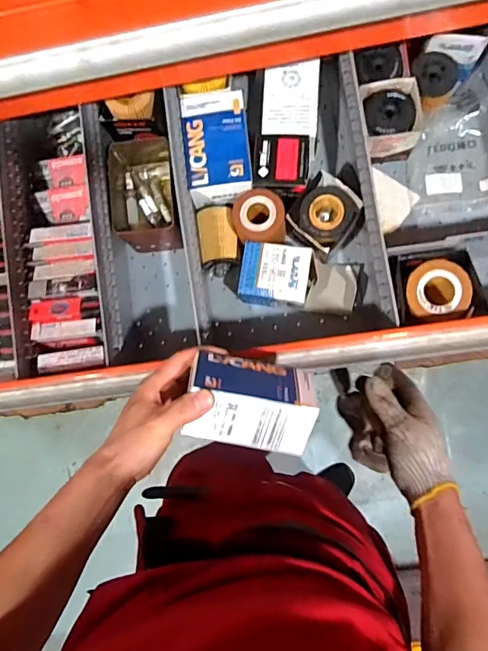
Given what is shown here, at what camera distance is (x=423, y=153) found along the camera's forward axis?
709mm

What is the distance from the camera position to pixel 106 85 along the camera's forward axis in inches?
25.23

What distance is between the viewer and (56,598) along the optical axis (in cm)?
44.6

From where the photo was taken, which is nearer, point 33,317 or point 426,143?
point 33,317

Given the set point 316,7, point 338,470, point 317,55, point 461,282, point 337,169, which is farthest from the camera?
point 338,470

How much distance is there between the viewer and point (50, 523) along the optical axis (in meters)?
0.440

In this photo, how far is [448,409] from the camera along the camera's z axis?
1.506 m

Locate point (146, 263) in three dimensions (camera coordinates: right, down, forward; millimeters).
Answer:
(-151, -96, 728)

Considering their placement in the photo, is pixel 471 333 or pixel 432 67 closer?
pixel 471 333

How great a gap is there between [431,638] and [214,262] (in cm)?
51.3

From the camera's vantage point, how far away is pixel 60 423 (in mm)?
1641

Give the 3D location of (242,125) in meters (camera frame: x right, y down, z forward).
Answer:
(-0.003, -0.270, 0.644)

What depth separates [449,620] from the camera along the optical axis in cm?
45.3

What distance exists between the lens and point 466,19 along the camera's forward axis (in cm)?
61.2

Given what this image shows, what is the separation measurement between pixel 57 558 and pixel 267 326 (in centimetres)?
40.2

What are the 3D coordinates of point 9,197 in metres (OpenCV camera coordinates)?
(-0.326, -0.178, 0.653)

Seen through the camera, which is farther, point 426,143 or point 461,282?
point 426,143

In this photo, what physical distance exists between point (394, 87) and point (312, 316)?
1.068ft

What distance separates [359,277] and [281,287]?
129 mm

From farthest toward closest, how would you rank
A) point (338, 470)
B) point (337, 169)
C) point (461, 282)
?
point (338, 470)
point (337, 169)
point (461, 282)

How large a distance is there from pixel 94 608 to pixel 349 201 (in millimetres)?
551

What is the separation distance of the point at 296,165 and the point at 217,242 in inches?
5.86

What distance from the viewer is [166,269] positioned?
72.4 cm
